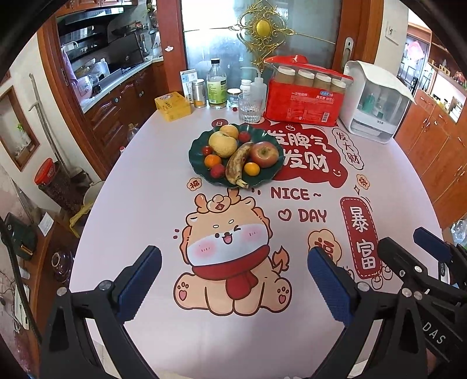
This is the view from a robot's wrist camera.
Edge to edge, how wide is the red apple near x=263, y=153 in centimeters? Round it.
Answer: 7
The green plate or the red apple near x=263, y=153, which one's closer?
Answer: red apple
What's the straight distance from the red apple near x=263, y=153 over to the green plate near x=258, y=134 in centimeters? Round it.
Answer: 12
